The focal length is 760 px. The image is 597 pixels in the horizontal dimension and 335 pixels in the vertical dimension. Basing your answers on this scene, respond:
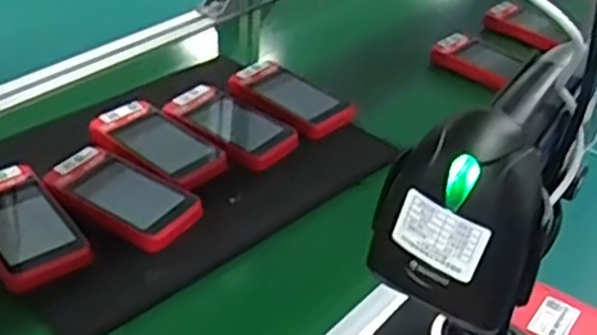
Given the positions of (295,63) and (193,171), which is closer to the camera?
(193,171)

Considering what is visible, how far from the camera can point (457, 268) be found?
1.028 ft

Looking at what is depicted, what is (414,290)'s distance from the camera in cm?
32.8

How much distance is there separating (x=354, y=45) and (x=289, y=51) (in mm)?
120

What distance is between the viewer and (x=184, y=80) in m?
0.826

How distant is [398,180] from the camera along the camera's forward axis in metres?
0.343

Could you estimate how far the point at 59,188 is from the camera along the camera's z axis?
1.969 ft

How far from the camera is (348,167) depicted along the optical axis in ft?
2.255

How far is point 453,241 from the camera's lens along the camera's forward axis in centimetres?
31.1

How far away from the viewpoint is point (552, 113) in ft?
1.130

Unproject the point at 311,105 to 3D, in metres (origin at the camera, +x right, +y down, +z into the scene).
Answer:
(0.013, -0.061, 0.752)

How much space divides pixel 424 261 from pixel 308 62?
771 mm

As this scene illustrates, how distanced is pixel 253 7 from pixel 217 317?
1.320ft

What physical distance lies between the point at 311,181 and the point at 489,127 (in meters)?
0.371

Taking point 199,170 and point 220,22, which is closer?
point 199,170

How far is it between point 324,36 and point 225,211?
1.473 feet

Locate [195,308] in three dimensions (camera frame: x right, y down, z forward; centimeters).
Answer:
(-10.9, 15.0, 81.0)

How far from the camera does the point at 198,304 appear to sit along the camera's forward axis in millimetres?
799

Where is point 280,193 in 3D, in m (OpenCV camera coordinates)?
(-0.016, 0.022, 0.660)

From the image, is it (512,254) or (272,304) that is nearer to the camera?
(512,254)

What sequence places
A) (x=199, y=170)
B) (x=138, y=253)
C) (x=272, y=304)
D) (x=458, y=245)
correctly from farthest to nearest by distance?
(x=272, y=304)
(x=199, y=170)
(x=138, y=253)
(x=458, y=245)

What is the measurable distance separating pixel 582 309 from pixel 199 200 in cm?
29.9

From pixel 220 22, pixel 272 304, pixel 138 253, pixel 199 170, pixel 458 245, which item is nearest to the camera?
pixel 458 245
